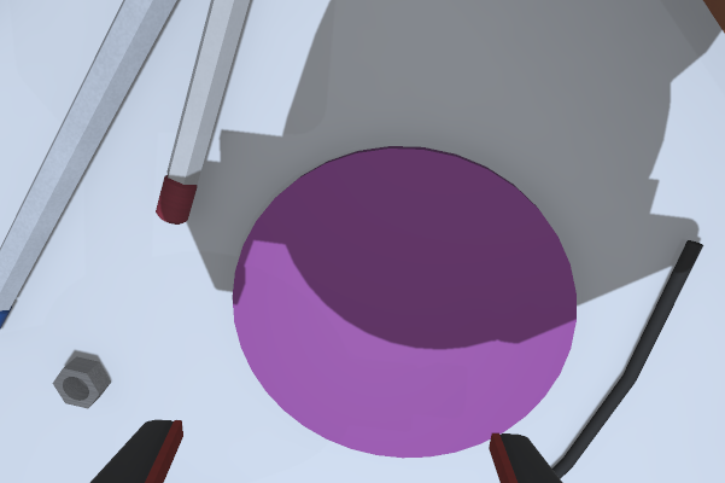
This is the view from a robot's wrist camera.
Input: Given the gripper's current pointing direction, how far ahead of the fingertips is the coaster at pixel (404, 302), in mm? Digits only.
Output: 32
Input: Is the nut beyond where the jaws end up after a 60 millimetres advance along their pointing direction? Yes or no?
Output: no
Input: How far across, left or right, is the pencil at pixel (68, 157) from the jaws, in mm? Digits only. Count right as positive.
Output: -65
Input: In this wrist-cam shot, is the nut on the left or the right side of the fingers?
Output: left
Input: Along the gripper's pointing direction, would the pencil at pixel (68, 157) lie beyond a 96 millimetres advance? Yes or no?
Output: no
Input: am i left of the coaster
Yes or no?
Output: yes
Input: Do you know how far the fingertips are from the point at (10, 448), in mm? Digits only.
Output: 134
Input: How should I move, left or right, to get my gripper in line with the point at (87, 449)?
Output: left
